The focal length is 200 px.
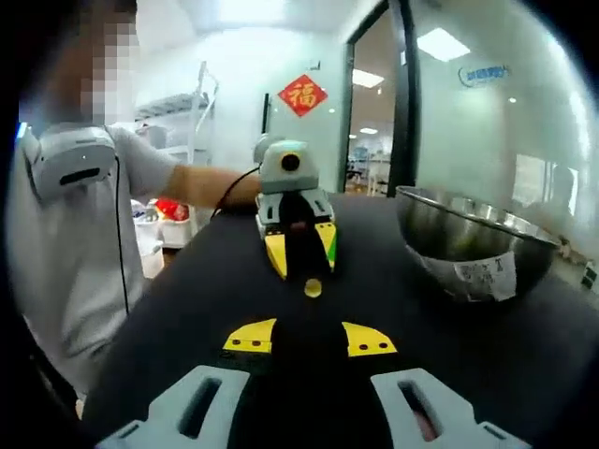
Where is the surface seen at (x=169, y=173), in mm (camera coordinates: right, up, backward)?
(-285, 116, -328)

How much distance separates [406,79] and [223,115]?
173.4cm

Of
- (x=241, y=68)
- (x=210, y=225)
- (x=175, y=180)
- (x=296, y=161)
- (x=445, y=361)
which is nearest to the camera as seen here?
(x=445, y=361)

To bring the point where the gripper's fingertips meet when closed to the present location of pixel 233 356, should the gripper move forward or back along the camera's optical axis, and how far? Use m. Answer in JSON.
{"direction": "back", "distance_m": 0.060}

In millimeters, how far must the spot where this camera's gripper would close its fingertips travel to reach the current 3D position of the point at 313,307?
18

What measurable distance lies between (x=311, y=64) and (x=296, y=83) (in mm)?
284

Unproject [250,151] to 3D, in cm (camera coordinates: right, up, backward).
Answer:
(-54.5, 76.0, -176.1)

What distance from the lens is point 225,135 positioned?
172.5 centimetres

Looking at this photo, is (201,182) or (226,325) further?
(201,182)

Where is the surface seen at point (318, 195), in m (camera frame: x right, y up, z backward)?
(0.016, 0.044, -0.259)

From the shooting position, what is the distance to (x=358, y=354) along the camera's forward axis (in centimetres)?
7.3

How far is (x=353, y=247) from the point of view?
25.5cm

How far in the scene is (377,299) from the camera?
0.15 metres

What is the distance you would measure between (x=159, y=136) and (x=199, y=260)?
210.6cm

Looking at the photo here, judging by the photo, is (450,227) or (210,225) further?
(210,225)

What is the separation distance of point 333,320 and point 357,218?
0.29 meters

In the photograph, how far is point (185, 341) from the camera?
3.65 inches

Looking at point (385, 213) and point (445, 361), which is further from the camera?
point (385, 213)

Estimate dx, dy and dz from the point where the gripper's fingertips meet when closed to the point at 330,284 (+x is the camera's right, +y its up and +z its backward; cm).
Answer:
(1.1, 0.5, -4.6)

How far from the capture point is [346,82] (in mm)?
1478

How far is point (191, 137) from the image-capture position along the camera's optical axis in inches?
52.90

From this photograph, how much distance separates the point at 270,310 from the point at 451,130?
0.82m

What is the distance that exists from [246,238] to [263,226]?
51 mm

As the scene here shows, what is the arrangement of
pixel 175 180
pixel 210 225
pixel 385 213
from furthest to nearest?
1. pixel 385 213
2. pixel 175 180
3. pixel 210 225

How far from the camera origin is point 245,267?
18.8 centimetres

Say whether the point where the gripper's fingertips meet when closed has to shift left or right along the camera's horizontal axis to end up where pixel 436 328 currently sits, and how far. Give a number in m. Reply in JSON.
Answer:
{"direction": "right", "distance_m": 0.090}

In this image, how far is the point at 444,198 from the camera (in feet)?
0.67
